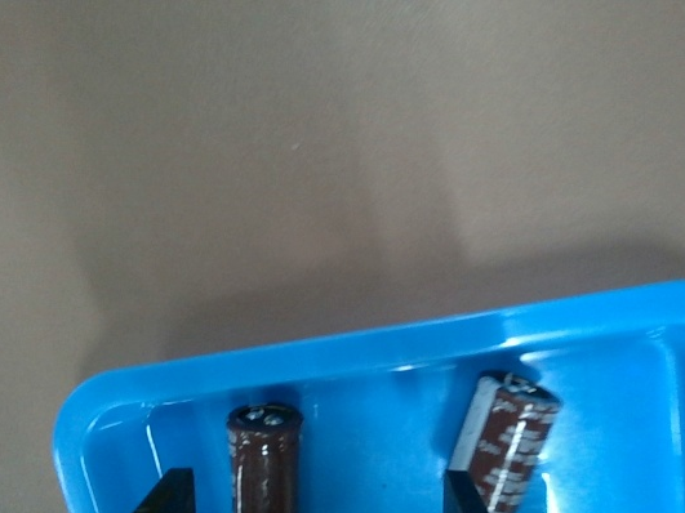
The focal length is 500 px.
**Question:** Sliding the dark brown capacitor at x=510, y=415 toward the dark cylindrical electrolytic capacitor at x=263, y=432? Push it left or right, as the camera sees it?
A. left B. right
**Answer:** A. left

**Question:** If the dark brown capacitor at x=510, y=415 tows the dark cylindrical electrolytic capacitor at x=263, y=432 behind it, which way is the pair heading in the image, right or left?
A. left B. right
**Answer:** B. right

